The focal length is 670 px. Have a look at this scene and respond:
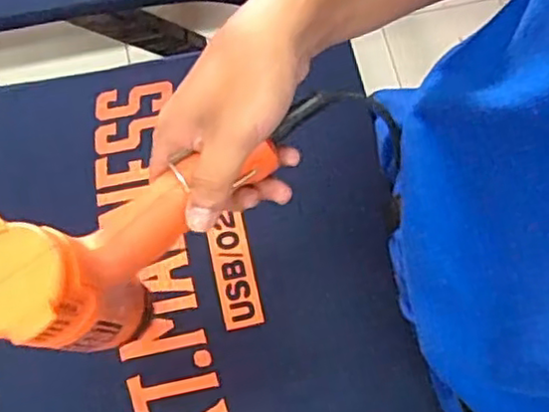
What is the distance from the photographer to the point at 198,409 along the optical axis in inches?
21.43

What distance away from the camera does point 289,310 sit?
0.565 meters

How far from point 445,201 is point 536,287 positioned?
0.099 meters

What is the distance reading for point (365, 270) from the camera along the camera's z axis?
0.564 m

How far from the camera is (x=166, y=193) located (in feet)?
1.219

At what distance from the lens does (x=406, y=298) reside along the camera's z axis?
1.641 ft

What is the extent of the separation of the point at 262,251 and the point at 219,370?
10.7cm

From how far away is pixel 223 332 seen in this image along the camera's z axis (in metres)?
0.562

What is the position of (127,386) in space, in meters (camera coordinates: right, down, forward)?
(-0.121, 0.149, 0.544)

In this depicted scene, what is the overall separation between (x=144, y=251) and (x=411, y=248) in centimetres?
19.6

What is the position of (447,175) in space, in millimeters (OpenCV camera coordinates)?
(108, -19, 418)

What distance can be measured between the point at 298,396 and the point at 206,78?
0.305 m

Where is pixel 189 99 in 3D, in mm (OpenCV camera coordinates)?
(-45, -57, 356)

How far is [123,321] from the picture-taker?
0.427 m

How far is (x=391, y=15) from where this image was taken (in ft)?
1.338

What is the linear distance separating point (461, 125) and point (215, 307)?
0.273 m

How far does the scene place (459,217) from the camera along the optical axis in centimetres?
41.2
